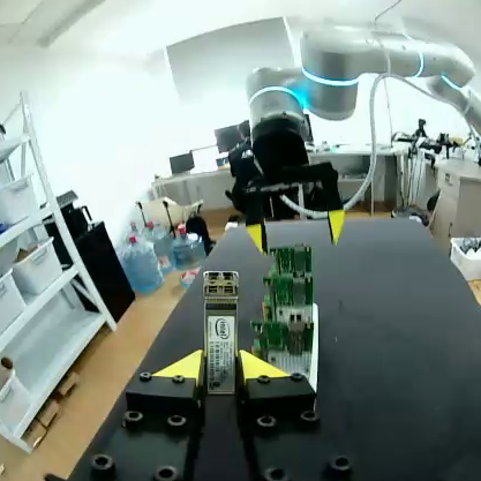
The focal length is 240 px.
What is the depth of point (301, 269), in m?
0.360
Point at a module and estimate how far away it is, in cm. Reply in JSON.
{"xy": [284, 333], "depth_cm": 23.5}
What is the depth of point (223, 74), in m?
2.397
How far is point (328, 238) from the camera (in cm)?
64.8
